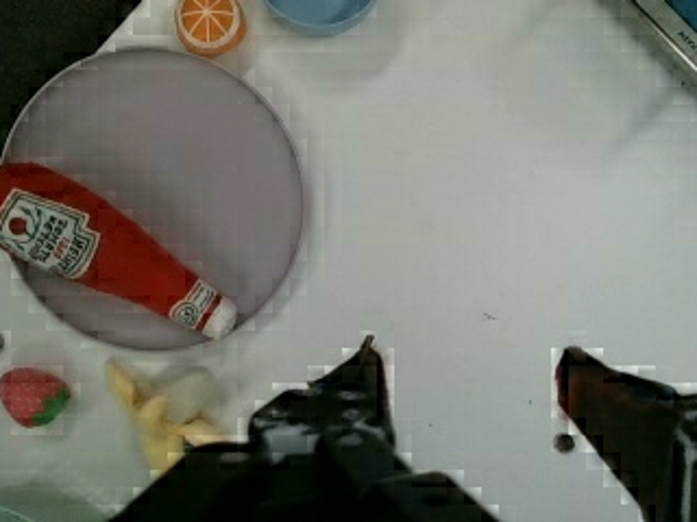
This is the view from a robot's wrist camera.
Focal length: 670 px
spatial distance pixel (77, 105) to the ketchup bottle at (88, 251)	13.8 cm
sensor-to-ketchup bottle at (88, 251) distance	48.5 cm
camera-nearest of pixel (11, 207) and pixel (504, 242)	pixel (11, 207)
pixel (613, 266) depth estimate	55.9 cm
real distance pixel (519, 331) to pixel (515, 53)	23.3 cm
